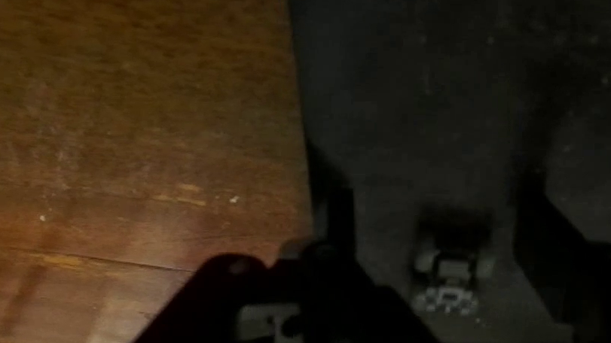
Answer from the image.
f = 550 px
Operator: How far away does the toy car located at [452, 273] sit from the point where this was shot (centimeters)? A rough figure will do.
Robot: Close to 19 centimeters.
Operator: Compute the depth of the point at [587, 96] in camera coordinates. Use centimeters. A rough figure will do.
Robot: About 14 centimeters.
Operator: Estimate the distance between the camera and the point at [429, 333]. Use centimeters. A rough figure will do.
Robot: That's 9 centimeters.
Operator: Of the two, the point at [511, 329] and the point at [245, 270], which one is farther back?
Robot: The point at [511, 329] is deeper.
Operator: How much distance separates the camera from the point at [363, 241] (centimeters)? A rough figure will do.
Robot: Close to 20 centimeters.
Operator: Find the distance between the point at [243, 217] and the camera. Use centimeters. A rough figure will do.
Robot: Approximately 21 centimeters.
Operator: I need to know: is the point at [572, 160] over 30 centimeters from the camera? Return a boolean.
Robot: False
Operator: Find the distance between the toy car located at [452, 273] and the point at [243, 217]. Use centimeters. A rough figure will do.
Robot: Around 8 centimeters, point to point.
